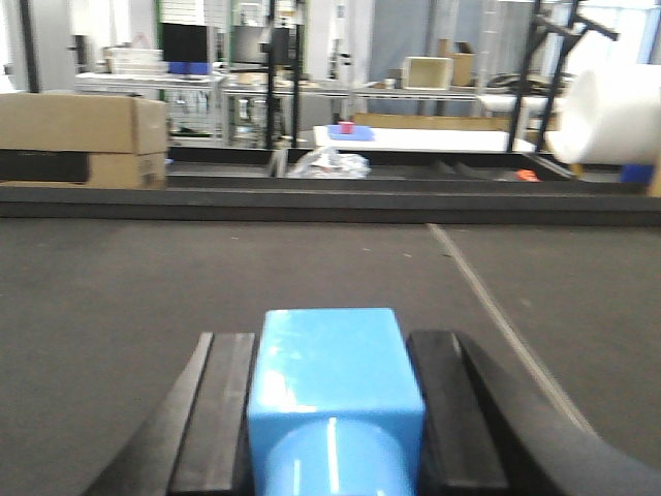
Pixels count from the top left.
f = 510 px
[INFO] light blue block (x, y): 333,362
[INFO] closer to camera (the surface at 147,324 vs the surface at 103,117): The surface at 147,324
